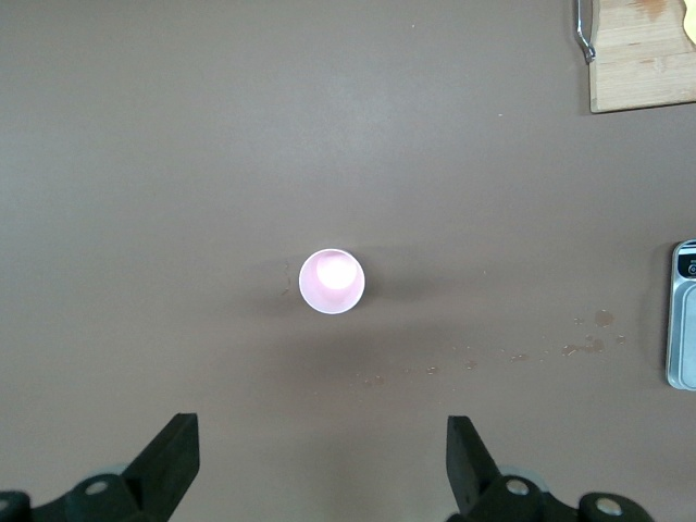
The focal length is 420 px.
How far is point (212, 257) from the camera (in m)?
0.566
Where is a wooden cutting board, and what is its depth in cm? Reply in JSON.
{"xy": [644, 65], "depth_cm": 50.5}
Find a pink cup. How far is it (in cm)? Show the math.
Pixel: (332, 276)
Endpoints: (299, 281), (364, 281)
Apparent size = 364 − 299 = 65 px
Real size ≈ 8.3 cm
Distance from the camera = focal length × real size ÷ apparent size = 420 × 8.3 ÷ 65 = 53.6 cm
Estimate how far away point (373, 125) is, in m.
0.531
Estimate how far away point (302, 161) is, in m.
0.541
